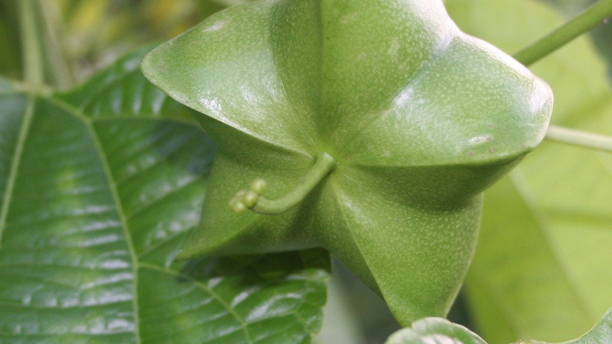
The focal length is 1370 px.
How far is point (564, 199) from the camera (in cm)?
22.1
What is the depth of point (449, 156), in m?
0.142
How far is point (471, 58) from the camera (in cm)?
14.7
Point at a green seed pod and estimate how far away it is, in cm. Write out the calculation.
Pixel: (355, 125)
Opposite edges: (188, 31), (479, 200)
Size in the image = sqrt((479 - 188)^2 + (200 - 31)^2) = 337 px
True size: about 3.6 cm
Distance from the camera = focal length * true size / size in the image = 1370 * 3.6 / 337 = 14.6 cm
